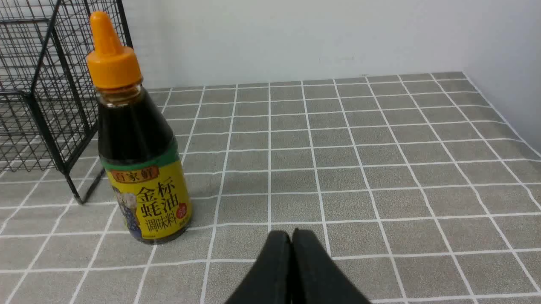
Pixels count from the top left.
**Estimate the distance from the camera to pixel <436, 136>. Use centimeters. Roughly is fine. Answer in a sentence.**
It's roughly 44 cm from the lens.

**If you stretched a string from pixel <201, 88> straight to pixel <222, 155>, how long would it be, in centimeters? Roughly is fine. Answer in a sentence.**
My estimate is 18 cm.

**Determine whether pixel <222, 155> is positioned at a distance of less than 30 cm from the camera. (yes/no)**
no

